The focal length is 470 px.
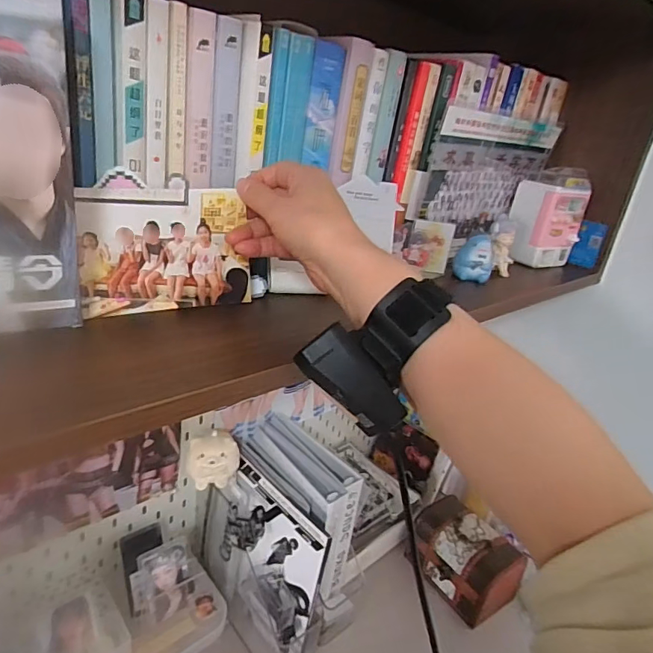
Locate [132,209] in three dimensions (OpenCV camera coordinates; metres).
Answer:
(-0.138, -0.083, 0.331)

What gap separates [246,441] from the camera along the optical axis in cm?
67.6

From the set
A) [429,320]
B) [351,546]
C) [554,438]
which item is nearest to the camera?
[554,438]

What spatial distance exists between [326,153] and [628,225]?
0.404 m

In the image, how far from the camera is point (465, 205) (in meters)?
0.574

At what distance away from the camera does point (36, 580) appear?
555 mm

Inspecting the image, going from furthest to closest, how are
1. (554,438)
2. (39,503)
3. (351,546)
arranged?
1. (351,546)
2. (39,503)
3. (554,438)

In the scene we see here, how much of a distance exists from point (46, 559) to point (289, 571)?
11.40 inches

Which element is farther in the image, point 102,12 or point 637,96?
point 637,96

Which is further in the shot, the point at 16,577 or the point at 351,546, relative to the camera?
the point at 351,546

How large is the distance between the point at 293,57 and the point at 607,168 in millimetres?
441

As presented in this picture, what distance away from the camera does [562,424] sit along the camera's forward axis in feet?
0.744

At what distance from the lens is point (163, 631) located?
56.7 cm

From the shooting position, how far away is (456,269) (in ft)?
1.769

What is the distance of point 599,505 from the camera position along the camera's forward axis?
220 mm

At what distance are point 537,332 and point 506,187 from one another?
0.217 meters

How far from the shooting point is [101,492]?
1.845 ft

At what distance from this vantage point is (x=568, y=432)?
0.226 m

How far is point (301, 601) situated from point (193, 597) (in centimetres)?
13.5

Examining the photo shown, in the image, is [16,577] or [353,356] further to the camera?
[16,577]

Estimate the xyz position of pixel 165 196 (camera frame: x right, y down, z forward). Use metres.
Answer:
(-0.118, -0.095, 0.341)

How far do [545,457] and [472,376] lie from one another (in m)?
0.051

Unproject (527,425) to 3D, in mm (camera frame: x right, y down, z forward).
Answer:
(99, 49, 237)
